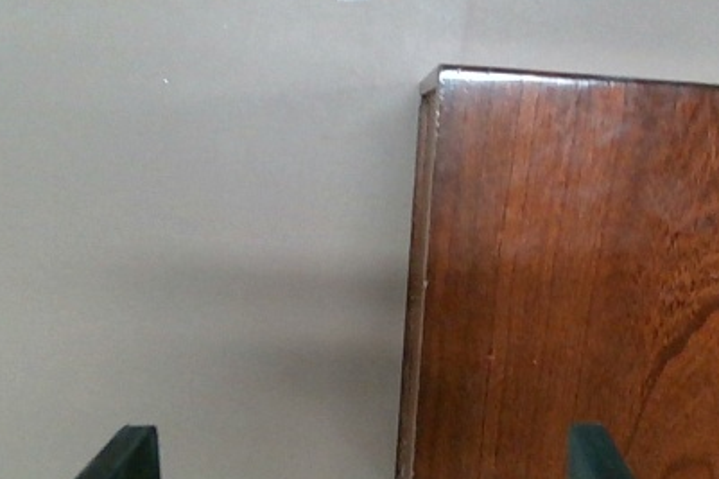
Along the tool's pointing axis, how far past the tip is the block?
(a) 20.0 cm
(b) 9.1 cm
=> (a)
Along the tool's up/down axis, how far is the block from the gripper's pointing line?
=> up: 0.7 cm
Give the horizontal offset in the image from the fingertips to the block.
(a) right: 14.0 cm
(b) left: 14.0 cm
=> (a)
